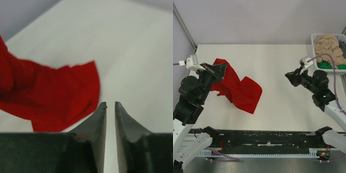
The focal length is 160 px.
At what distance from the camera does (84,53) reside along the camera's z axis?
55.6 centimetres

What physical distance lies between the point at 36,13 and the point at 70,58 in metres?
0.41

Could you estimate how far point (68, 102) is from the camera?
45.6 cm

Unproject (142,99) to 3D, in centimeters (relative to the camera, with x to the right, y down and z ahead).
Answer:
(14.7, 3.4, 39.3)

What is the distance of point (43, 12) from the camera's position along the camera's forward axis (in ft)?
2.73

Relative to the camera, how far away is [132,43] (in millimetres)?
509

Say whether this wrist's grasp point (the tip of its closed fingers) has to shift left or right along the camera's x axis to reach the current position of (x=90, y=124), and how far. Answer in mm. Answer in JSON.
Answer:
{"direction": "left", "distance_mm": 21}

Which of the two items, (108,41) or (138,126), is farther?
(108,41)

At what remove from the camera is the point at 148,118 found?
36.2 centimetres

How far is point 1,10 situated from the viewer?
2.347 feet

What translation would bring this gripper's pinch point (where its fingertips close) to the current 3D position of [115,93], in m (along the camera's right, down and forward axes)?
(0.058, 0.002, 0.281)

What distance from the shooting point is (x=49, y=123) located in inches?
17.04

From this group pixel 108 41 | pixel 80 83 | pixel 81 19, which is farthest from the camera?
pixel 81 19

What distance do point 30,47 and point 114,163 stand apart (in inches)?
21.67

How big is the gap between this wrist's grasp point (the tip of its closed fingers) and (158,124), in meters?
0.26

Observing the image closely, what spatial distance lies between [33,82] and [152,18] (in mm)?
470

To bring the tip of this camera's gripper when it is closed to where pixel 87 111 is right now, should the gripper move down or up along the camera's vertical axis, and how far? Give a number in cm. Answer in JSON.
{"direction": "down", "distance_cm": 5.0}

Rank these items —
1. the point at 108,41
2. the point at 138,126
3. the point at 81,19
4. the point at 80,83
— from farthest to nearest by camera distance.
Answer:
the point at 81,19 → the point at 108,41 → the point at 80,83 → the point at 138,126

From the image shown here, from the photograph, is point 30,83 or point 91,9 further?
point 91,9

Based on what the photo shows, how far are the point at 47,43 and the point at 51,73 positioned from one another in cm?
18.4

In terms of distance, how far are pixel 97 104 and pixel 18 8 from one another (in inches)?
23.97

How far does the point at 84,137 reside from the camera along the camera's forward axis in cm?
6.9

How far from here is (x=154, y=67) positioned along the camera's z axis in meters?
0.43

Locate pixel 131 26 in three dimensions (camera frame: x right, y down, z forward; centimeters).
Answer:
(16.8, -22.3, 55.8)

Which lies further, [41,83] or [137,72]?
[41,83]

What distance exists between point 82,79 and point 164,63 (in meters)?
0.25

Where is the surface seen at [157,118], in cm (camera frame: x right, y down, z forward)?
(17.2, 7.7, 35.4)
